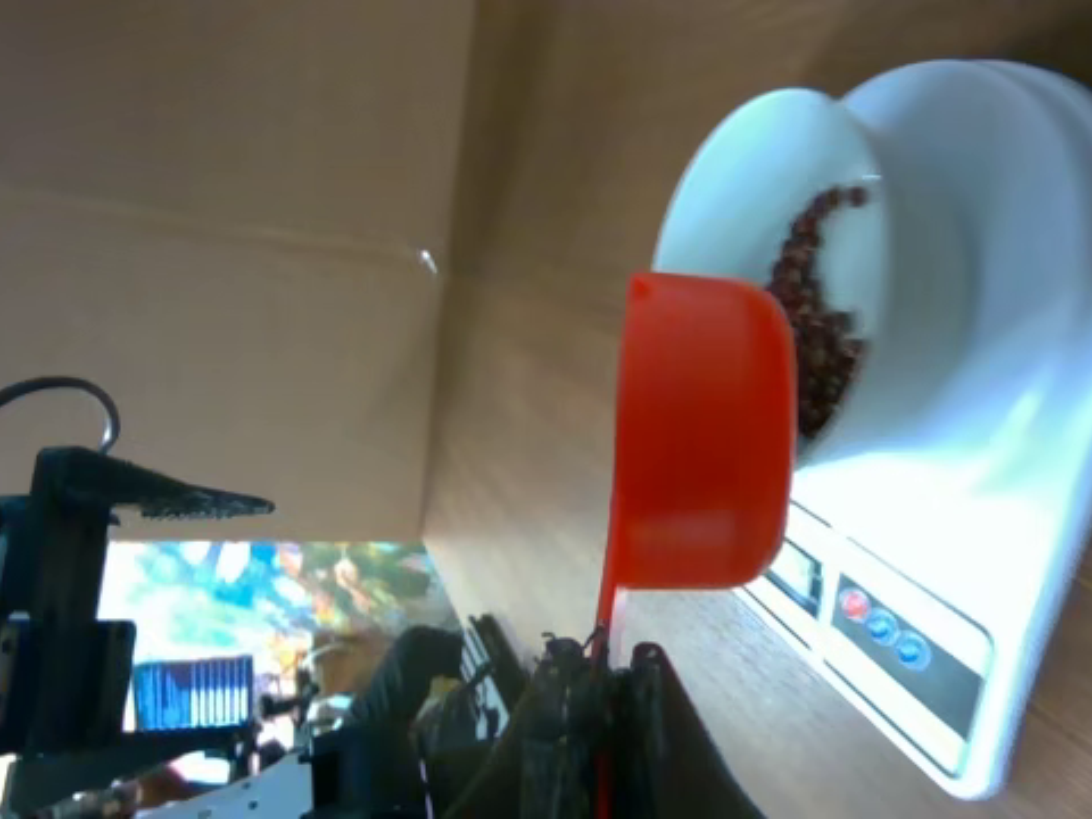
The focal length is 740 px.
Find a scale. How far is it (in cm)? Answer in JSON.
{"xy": [1013, 240], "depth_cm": 19.5}
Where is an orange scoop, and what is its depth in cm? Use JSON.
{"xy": [704, 385], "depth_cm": 10.8}
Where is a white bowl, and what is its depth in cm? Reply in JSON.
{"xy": [790, 149], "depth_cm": 23.9}
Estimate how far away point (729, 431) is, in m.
0.107
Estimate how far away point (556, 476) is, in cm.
59.2
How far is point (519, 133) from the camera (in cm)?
72.5
